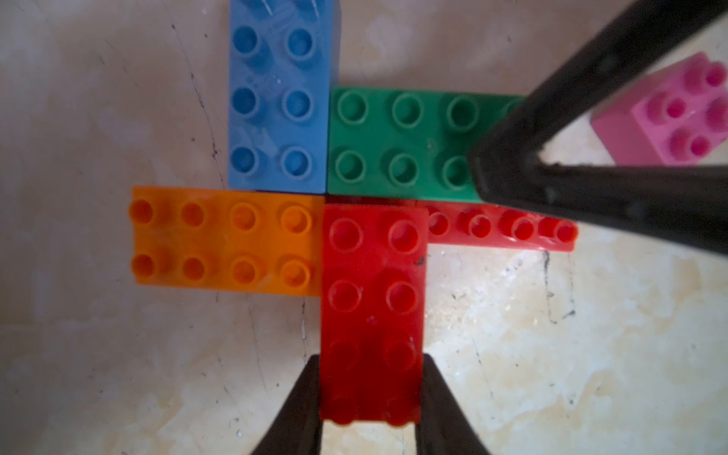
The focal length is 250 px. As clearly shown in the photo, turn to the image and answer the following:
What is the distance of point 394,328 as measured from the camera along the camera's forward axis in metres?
0.076

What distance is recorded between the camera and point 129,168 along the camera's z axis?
0.390 ft

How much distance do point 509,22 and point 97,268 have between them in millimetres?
218

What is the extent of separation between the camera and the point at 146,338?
127 mm

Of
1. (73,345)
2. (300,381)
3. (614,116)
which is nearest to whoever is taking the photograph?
(300,381)

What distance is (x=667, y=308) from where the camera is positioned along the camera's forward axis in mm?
122

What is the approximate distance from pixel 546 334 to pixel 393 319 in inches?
3.75

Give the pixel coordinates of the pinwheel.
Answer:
(276,220)

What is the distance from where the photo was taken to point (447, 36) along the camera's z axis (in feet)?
0.363

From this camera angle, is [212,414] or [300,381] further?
[212,414]

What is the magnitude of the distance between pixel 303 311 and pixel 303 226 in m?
0.060

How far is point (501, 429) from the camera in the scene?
12.9 centimetres

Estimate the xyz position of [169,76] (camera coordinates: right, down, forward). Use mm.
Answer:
(-89, -62, 114)

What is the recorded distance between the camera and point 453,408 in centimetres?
6.3

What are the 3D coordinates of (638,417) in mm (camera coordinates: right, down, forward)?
(136, 90, 128)

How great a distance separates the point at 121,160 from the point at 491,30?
0.176 meters

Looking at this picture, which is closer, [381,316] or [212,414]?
[381,316]

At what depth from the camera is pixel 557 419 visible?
0.128 meters

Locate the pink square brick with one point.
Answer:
[677,118]
